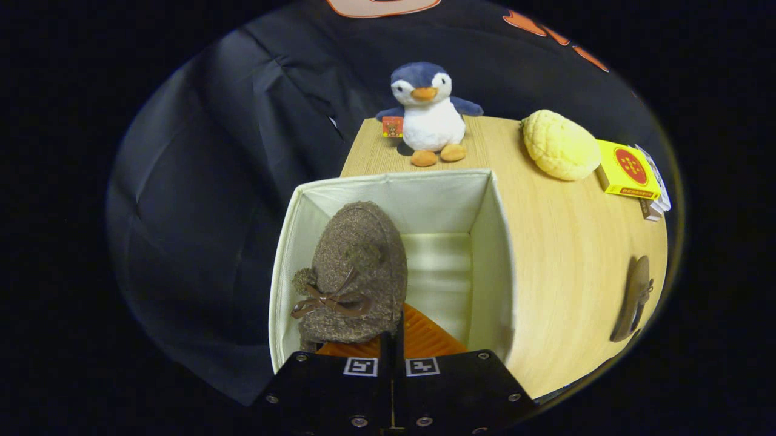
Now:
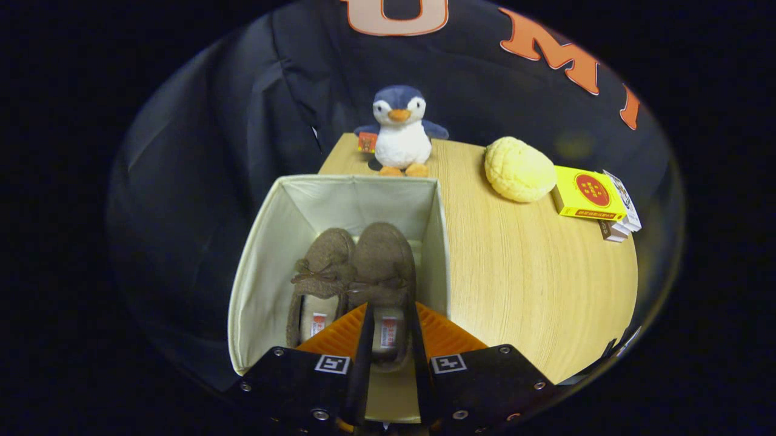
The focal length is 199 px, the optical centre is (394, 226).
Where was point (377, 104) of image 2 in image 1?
[396, 84]
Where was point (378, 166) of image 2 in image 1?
[409, 150]
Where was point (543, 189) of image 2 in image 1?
[590, 166]
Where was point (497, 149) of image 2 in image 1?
[536, 124]
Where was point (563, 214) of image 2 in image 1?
[608, 192]
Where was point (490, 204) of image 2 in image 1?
[536, 183]
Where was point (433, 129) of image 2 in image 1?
[464, 106]
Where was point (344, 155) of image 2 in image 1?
[369, 142]
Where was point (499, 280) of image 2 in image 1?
[550, 271]
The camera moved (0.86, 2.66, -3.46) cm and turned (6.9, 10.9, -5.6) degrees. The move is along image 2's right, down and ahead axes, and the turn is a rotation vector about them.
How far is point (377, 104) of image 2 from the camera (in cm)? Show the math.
In image 1: (396, 84)
Lens distortion: too large to triangulate
Depth by eye ≈ 29.7 cm
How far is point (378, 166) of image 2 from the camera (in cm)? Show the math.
In image 1: (409, 150)
Lens distortion: too large to triangulate
Depth by eye ≈ 43.7 cm
